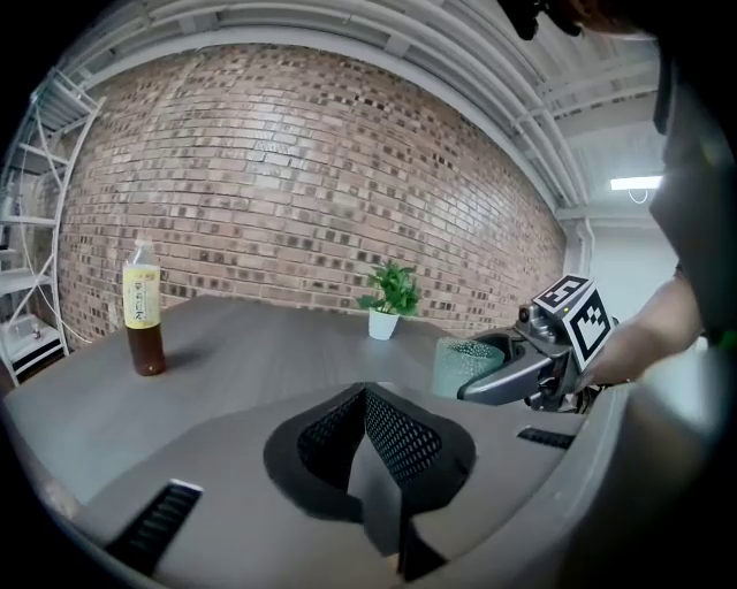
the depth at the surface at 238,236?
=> 629 mm
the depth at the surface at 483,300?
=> 1188 mm
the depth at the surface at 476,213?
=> 1028 mm
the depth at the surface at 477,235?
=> 1060 mm
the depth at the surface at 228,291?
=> 651 mm
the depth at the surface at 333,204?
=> 738 mm
